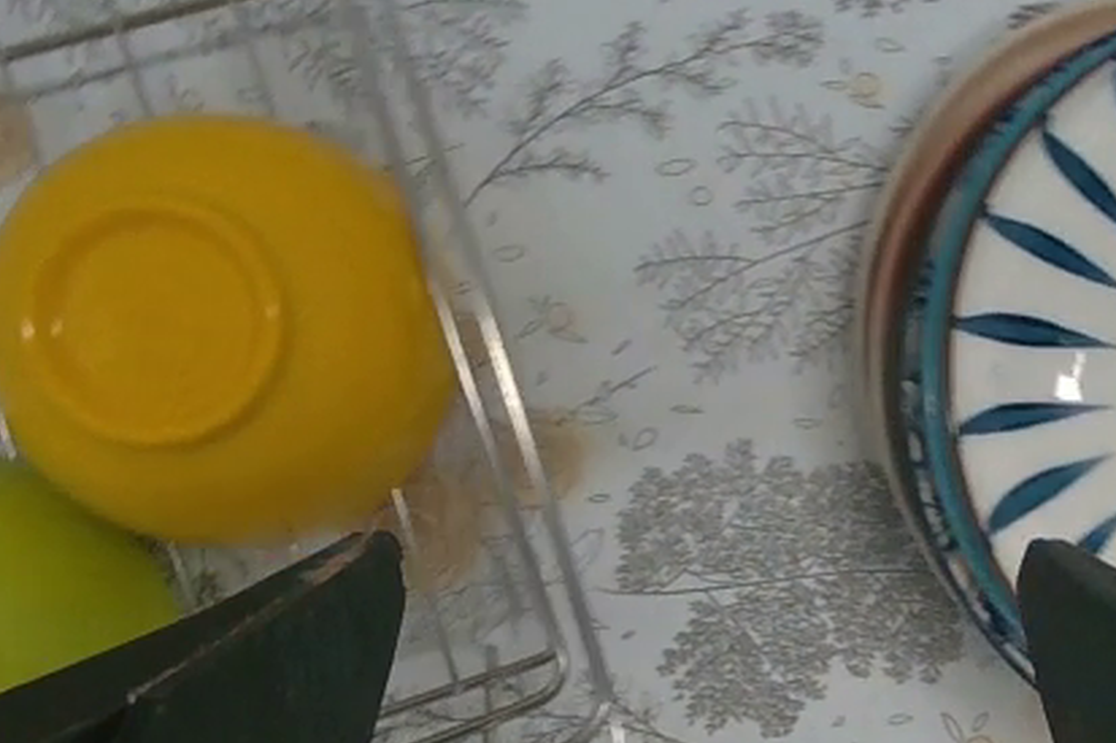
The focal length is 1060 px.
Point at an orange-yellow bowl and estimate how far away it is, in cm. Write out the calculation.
Location: (214, 355)
Edges: (151, 122), (265, 539)
Size in the image = sqrt((265 - 151)^2 + (539 - 122)^2) = 432 px
Physical size ≈ 9.6 cm
Distance = focal length * physical size / size in the image = 1060 * 9.6 / 432 = 23.6 cm
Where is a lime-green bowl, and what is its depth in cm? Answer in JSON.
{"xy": [4, 584], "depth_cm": 23.6}
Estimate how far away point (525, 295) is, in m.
0.311
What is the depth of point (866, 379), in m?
0.310
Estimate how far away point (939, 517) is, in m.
0.273
